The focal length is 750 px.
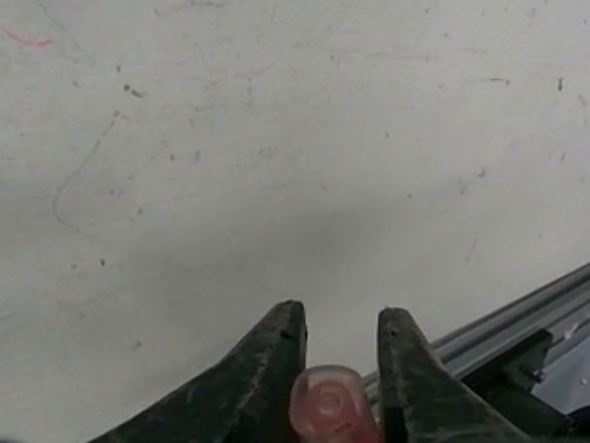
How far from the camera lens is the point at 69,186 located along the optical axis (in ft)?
0.663

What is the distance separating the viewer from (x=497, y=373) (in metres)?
0.523

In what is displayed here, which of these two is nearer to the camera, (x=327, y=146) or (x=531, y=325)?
(x=327, y=146)

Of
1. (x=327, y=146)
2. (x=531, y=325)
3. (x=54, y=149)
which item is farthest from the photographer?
(x=531, y=325)

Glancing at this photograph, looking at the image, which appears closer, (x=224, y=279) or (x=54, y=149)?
(x=54, y=149)

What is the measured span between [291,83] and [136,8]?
0.066 meters

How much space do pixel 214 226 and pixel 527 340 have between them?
0.375 m

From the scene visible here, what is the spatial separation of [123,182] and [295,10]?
74 mm

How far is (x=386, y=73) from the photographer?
28.1 centimetres

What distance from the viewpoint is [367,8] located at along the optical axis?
25.6 cm

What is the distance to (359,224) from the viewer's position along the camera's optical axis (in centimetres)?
31.3

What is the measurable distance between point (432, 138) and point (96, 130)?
0.167 metres

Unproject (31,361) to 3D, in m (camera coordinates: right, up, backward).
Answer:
(-0.074, -0.040, -0.219)

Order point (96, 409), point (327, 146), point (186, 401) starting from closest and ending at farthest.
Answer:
point (186, 401) → point (96, 409) → point (327, 146)

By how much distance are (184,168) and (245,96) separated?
0.096 feet

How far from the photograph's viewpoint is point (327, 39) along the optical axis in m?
0.249

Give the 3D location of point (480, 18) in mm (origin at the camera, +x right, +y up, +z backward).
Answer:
(78, 85, -310)

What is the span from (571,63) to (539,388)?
0.347 metres

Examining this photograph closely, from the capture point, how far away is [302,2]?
9.19 inches

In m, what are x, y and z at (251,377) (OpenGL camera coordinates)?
(-0.006, -0.023, -0.110)

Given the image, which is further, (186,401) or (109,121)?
(109,121)

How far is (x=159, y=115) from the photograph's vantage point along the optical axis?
21.3 centimetres

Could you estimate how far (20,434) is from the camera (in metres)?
0.228
